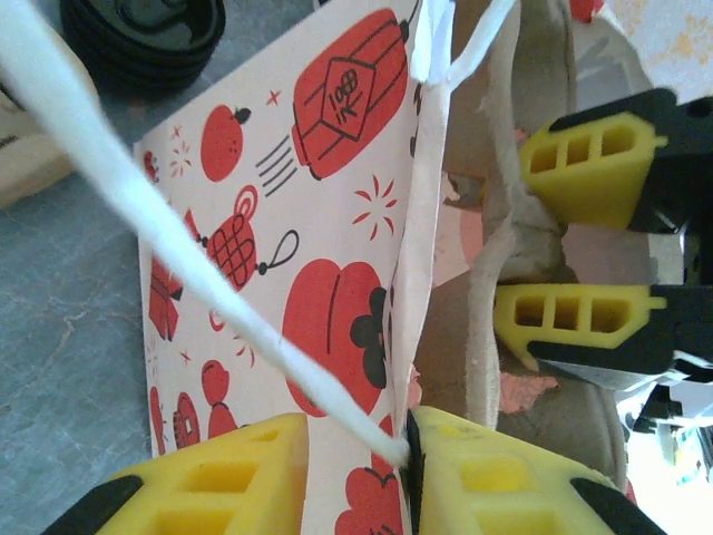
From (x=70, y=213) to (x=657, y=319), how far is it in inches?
12.23

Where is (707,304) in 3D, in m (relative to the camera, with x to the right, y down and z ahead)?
(0.094, 0.010, 0.114)

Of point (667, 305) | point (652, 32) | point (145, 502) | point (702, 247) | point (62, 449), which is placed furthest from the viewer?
point (652, 32)

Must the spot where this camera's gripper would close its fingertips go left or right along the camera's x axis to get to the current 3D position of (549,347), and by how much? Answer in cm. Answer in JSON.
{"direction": "right", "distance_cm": 6.2}

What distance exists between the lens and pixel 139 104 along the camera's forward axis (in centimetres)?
30.8

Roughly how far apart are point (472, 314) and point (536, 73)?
5.51 inches

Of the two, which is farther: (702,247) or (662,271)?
(662,271)

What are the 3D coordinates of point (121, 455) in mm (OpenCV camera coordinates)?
(-145, 118, 276)

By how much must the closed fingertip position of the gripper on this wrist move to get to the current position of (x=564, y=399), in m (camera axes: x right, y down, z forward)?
(0.075, 0.012, 0.062)

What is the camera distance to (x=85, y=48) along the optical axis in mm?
263

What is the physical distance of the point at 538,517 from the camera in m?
0.058

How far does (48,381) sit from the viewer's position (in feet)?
0.851

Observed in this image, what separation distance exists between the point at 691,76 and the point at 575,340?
0.618m

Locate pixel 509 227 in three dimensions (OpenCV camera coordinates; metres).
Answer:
(0.048, -0.012, 0.133)

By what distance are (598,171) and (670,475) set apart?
68.2cm

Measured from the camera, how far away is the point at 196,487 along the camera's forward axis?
0.070 metres

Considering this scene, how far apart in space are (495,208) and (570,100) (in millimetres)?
97

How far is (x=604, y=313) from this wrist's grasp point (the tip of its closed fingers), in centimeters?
9.0

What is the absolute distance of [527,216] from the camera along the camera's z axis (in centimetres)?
14.3

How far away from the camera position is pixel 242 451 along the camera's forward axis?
72mm

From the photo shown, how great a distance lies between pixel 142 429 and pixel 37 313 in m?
0.097

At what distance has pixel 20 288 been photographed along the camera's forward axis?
0.257 metres

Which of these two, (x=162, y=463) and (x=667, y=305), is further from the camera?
(x=667, y=305)

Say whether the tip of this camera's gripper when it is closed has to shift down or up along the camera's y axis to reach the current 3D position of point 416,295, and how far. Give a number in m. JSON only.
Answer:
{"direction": "up", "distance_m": 0.029}

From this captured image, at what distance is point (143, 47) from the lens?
0.827ft

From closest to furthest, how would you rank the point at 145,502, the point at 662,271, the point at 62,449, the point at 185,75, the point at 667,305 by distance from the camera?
the point at 145,502 < the point at 667,305 < the point at 662,271 < the point at 62,449 < the point at 185,75
